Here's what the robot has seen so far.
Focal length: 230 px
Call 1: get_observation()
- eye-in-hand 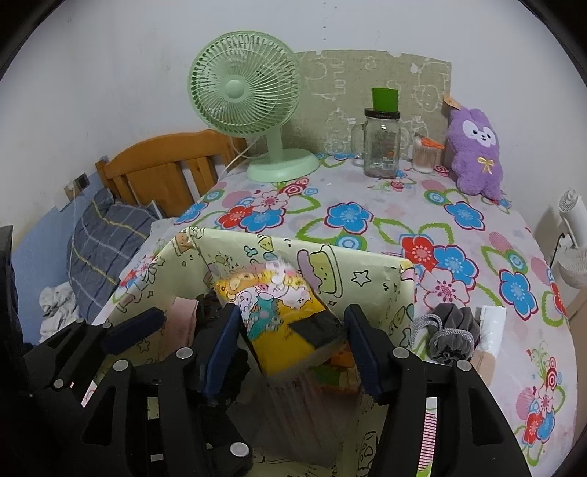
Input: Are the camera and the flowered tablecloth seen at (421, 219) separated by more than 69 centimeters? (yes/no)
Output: No.
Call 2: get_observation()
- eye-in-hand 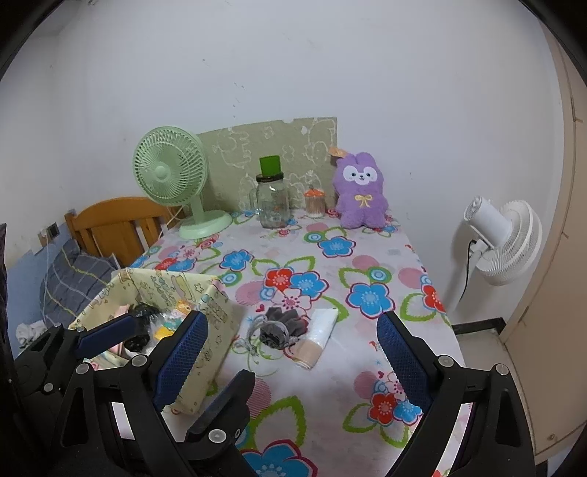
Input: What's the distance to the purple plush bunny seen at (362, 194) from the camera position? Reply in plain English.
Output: About 52.9 centimeters from the camera.
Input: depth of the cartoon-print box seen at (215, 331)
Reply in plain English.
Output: Its depth is about 24.5 centimeters.
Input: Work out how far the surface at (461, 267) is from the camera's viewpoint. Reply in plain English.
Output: That's 72.6 centimeters.
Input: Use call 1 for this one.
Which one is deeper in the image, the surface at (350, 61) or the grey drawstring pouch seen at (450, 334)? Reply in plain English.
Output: The surface at (350, 61) is further.
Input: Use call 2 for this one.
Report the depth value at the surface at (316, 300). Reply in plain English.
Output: That's 35.4 centimeters.
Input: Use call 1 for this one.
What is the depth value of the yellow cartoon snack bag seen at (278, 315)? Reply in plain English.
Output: 11.1 centimeters.
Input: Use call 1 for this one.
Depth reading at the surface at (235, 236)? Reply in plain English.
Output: About 17.4 centimeters.
